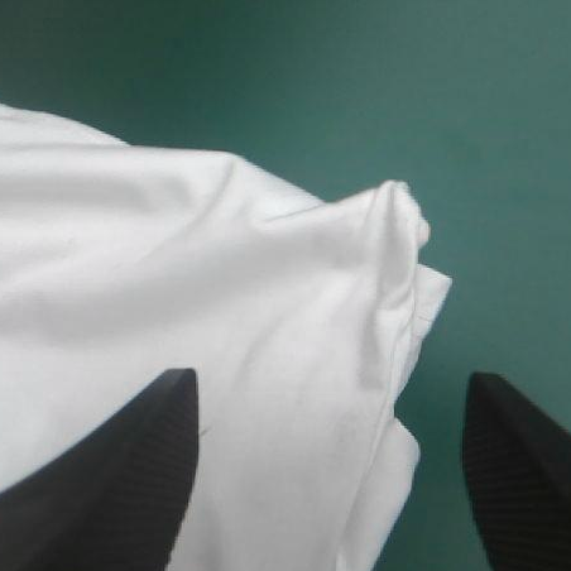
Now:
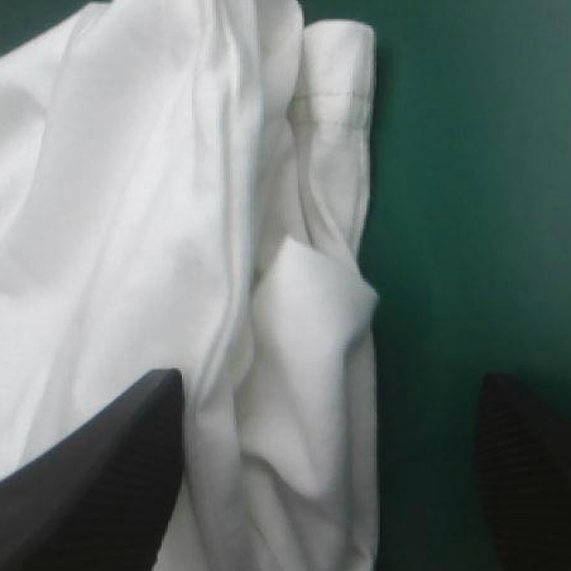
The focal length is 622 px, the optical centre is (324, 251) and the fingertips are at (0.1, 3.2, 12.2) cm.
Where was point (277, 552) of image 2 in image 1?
out of view
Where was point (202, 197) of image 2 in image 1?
[370, 390]
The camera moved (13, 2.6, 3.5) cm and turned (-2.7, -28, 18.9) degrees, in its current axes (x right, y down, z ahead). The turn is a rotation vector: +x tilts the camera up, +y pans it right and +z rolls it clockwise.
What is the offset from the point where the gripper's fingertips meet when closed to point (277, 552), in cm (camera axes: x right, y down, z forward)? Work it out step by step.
In image 1: out of view, so can't triangulate
Estimated depth ≈ 12.6 cm
Right of the camera = (x - centre x) · depth / focal length = (277 - 324) · 12.6 / 622 = -1.0 cm
Down from the camera = (y - centre y) · depth / focal length = (552 - 251) · 12.6 / 622 = 6.1 cm
From the fingertips = (right, down, depth) - fingertips = (-1.0, 6.1, 12.6) - (0.1, 3.2, 12.2) = (-1.1, 2.9, 0.4) cm
Would the fingertips close on that exact spot? no
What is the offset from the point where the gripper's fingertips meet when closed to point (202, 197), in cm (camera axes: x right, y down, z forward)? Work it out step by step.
In image 1: (370, 390)
Lens distortion: small
Corrected for the turn = (370, 390) rotated by (2.7, 28, -18.9) degrees = (758, 300)
Shift in x = 758 - 202 = 556 px
Pixels from centre = 758 - 324 = 434 px
Depth = (focal length · move right - pixels from centre · move ahead) / shift = (622 · 13 - 434 · 3.5) / 556 = (8086 - 1519) / 556 = 6567 / 556 = 11.8 cm
Right of the camera = (x - centre x) · depth / focal length = (202 - 324) · 11.8 / 622 = -2.3 cm
Down from the camera = (y - centre y) · depth / focal length = (197 - 251) · 11.8 / 622 = -1.0 cm
From the fingertips = (right, down, depth) - fingertips = (-2.3, -1.0, 11.8) - (0.1, 3.2, 12.2) = (-2.4, -4.2, -0.4) cm
Would the fingertips close on that exact spot? no
